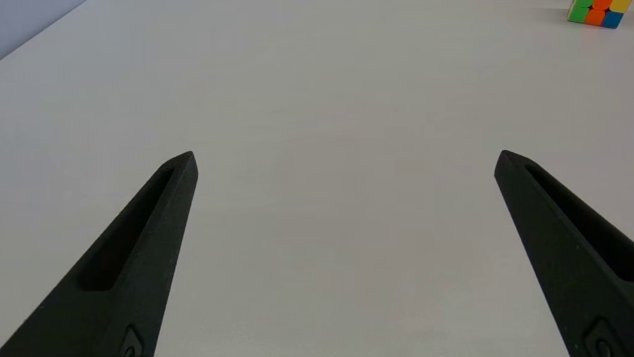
In the real scene, point (155, 135) and point (84, 224) are separated by nine centimetres, point to point.
Straight-line distance, point (312, 96) to point (250, 214): fifteen centimetres.
Between point (84, 224) and point (217, 34), the one more in the foreground is point (84, 224).
Point (155, 135) is at a depth of thirty centimetres.
Point (485, 206) sits twenty-five centimetres from the camera.
